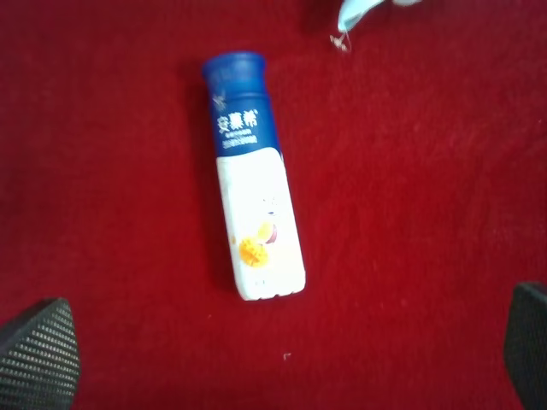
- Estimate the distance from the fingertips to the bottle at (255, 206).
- 23.8 cm
